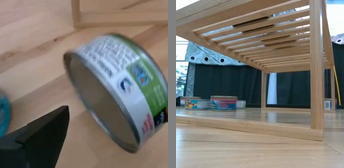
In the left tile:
the green-labelled tin @ x=120, y=88 distance from fingertips (centimeters): 3.4
